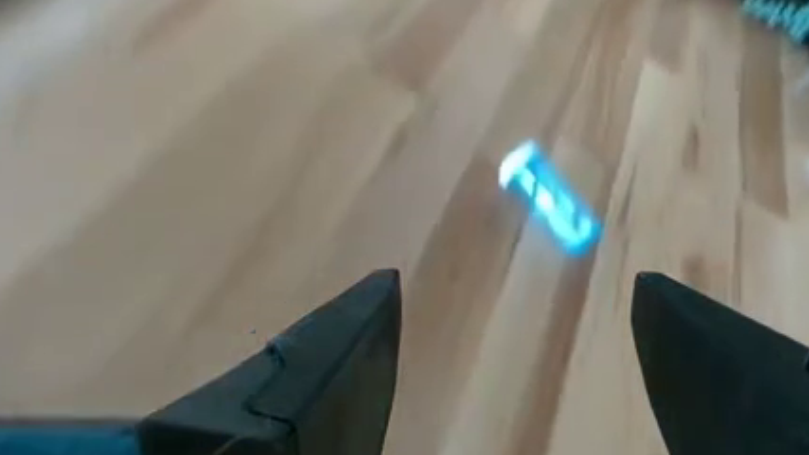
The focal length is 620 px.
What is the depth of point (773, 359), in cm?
7.2
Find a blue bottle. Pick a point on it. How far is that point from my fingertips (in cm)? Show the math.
Where the fingertips would meet: at (529, 302), depth ≈ 11.0 cm
Blue bottle: at (529, 177), depth ≈ 34.0 cm
Forward = object depth - fingertip depth = 34.0 - 11.0 = 23.0 cm
Right of the fingertips ≈ 2.2 cm
Down from the fingertips ≈ -2.9 cm
Straight-line distance = √(forward² + right² + down²) = √(23.0² + 2.2² + (-2.9)²) = 23.3 cm
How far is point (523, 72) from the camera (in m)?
0.426
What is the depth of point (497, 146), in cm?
37.2
